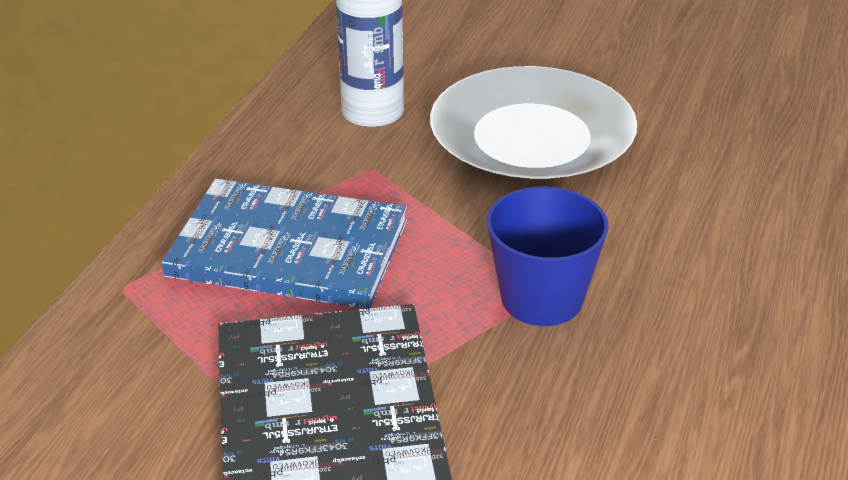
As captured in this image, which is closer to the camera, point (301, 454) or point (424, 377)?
point (301, 454)

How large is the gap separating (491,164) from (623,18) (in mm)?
330

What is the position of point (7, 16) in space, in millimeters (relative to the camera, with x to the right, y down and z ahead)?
(-1063, -570, 3258)

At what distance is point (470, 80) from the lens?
1233 millimetres

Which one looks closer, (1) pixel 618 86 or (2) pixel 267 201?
(2) pixel 267 201

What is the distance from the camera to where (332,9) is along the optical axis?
139.0 centimetres

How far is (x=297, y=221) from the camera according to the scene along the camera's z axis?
1066 millimetres

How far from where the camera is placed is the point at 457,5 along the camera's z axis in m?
1.396

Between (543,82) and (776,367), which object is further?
(543,82)

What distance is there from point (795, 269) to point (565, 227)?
0.196 meters

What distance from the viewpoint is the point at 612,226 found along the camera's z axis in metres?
1.084

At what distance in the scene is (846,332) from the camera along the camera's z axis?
0.978m

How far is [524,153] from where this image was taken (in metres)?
1.164

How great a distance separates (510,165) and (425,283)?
0.176 meters

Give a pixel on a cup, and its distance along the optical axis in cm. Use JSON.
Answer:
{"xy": [546, 235], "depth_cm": 101.5}

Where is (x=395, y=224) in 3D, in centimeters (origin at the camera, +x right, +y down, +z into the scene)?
(-2.4, -1.3, 106.2)

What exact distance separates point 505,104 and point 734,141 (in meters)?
0.218

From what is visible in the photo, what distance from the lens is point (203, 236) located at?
105.1 cm
